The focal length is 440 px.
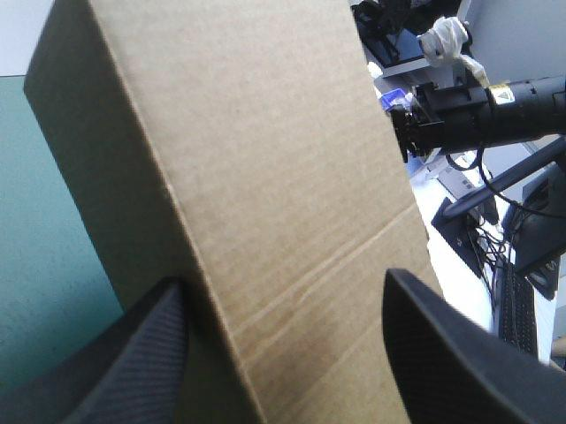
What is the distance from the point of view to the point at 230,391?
0.123 meters

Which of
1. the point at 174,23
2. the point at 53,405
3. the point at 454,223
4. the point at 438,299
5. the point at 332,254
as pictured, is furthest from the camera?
the point at 454,223

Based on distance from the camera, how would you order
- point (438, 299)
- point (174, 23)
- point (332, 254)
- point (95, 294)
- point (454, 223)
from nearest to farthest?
point (438, 299), point (174, 23), point (332, 254), point (95, 294), point (454, 223)

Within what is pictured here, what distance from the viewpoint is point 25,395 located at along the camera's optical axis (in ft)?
0.224

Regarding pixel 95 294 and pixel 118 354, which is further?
pixel 95 294

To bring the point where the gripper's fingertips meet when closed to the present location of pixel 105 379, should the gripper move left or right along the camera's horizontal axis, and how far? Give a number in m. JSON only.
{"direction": "left", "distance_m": 0.030}

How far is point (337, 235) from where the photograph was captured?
15.5 cm

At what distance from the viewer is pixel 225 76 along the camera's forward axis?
131mm

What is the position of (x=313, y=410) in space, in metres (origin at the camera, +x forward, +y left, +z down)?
(0.133, -0.010, 0.066)

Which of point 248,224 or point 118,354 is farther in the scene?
point 248,224

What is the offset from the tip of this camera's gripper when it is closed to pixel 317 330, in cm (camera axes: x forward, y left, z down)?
(1.9, -1.1, 1.3)

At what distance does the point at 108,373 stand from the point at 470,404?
0.193 ft

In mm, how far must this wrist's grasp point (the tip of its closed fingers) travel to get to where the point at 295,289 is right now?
16

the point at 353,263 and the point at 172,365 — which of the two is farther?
the point at 353,263

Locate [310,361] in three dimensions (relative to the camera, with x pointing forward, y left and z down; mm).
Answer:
(135, -10, 53)

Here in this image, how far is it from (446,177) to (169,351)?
1271 millimetres

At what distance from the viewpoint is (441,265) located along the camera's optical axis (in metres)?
0.953

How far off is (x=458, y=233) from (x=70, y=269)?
93.3 centimetres

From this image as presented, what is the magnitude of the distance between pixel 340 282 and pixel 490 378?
8.5 centimetres

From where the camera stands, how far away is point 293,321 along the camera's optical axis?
5.21 inches

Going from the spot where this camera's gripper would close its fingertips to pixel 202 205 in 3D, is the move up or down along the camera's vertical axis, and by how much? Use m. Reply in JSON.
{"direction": "up", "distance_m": 0.028}

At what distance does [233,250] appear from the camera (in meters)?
0.121

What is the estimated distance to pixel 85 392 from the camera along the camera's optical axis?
0.068 meters

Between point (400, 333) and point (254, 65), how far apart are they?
90 millimetres

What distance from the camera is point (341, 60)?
17.7cm

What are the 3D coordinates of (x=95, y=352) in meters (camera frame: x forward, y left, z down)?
(0.081, 0.034, 0.030)
